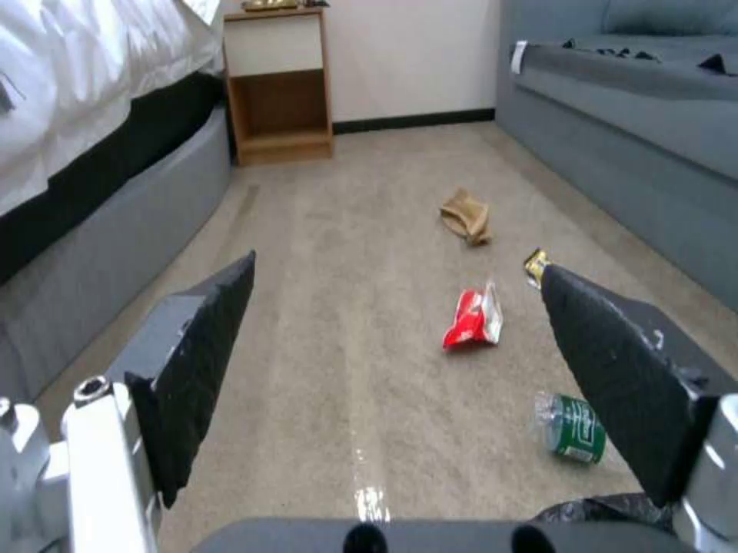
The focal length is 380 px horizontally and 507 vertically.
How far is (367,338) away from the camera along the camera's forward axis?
0.730 m

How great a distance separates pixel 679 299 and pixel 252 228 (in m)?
1.060

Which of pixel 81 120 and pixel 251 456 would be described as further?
pixel 81 120

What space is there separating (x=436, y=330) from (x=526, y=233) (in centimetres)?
43.1

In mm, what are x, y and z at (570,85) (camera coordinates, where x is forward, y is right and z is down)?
(1178, 627, -447)

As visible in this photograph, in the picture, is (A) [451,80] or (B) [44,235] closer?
(B) [44,235]

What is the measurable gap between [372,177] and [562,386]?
3.043 feet

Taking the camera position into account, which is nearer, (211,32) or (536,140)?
(211,32)

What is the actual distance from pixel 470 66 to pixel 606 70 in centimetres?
88.2

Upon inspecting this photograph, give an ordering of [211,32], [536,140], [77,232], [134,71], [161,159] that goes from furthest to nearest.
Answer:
[536,140], [211,32], [161,159], [134,71], [77,232]

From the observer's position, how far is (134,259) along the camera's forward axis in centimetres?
86.6

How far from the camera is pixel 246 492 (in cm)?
51.0

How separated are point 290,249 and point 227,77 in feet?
2.493

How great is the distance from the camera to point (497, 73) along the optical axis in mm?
1809

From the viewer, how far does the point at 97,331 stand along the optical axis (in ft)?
2.529

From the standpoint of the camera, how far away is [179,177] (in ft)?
3.392

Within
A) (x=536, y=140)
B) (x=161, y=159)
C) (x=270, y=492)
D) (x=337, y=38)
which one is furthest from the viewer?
(x=337, y=38)

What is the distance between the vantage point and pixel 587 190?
1145 millimetres

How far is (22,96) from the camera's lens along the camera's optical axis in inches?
20.03

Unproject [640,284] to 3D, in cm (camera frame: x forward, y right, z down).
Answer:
(80.9, 58.4, 1.6)

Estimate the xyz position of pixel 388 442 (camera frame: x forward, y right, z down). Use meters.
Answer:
(0.556, 0.027, 0.185)

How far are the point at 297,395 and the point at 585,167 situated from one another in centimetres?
101.5

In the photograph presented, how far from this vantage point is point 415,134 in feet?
5.847
